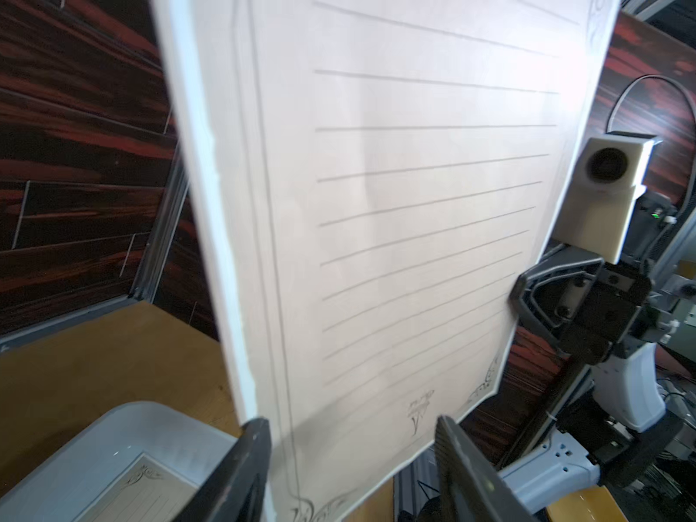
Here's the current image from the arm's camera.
Of the point at x=628, y=470 and the point at x=613, y=202, the camera is closer to the point at x=613, y=202.
The point at x=500, y=172 has a depth from the camera of 5.4 inches.
The camera sees the point at x=140, y=333 at a depth of 24.3 inches.
The point at x=41, y=158 has a depth from the camera of 16.4 inches.
distance from the point at x=397, y=48 to the point at x=613, y=202 is roughly 7.9 inches
The actual distance between the point at x=500, y=172 and the point at x=650, y=206 is close to 8.2 inches.
For the point at x=397, y=48 versus the point at x=650, y=206, the deeper object is the point at x=650, y=206.
